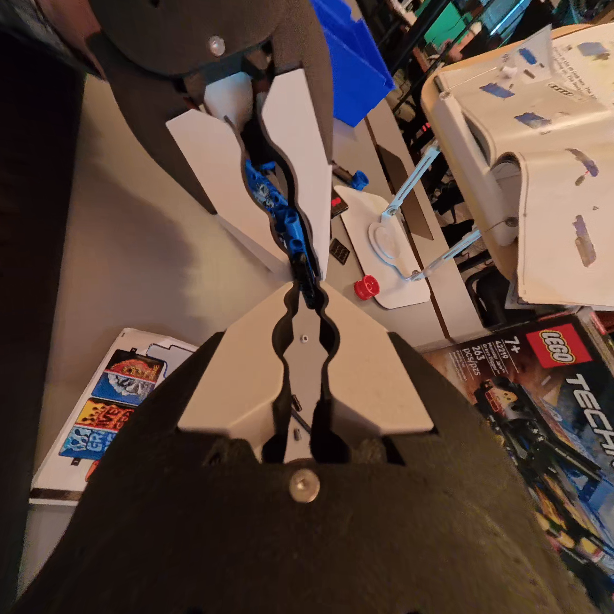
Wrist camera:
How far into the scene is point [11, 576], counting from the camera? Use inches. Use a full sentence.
The camera's distance to point [11, 576] comes out to 4.8 inches.
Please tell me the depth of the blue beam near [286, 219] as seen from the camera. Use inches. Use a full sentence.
From where the picture was taken, the blue beam near [286, 219] is about 5.3 inches away.
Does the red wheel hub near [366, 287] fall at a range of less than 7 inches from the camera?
no
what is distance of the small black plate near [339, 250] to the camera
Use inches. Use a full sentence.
Measured from the camera, the small black plate near [339, 250] is 14.7 inches away.
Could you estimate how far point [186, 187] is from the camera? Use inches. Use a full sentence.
Point [186, 187] is at a depth of 4.7 inches.
